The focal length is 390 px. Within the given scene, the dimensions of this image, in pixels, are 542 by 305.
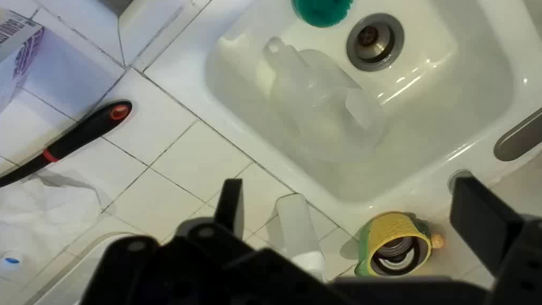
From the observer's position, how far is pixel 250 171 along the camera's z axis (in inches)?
24.29

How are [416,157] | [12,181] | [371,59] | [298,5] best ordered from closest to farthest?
[12,181], [298,5], [416,157], [371,59]

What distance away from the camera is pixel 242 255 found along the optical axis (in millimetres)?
99

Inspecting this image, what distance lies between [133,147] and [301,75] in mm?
270

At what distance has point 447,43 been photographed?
2.475ft

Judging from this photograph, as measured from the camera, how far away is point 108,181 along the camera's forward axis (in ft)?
1.948

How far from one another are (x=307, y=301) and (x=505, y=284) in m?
0.044

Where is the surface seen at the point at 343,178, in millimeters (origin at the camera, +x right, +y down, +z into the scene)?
(135, 48, 724)

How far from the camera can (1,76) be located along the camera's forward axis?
379mm

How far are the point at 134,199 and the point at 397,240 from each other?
19.07 inches

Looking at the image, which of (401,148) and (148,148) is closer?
(148,148)

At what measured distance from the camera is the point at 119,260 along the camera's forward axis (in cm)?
10.2

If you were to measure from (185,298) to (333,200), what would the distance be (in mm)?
576

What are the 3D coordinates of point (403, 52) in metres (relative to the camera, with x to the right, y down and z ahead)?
(0.266, -0.200, 0.774)

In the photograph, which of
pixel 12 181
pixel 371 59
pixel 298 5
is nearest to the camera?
pixel 12 181

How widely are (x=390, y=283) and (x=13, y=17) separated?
19.51 inches

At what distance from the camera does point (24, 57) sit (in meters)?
0.426

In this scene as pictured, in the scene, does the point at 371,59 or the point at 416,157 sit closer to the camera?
the point at 416,157

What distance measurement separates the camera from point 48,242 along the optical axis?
640 millimetres

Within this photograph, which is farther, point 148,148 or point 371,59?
point 371,59

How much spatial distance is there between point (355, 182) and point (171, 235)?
0.344 m

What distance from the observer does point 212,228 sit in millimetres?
116

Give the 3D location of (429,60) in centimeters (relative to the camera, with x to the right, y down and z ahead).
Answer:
(32.2, -18.6, 78.3)
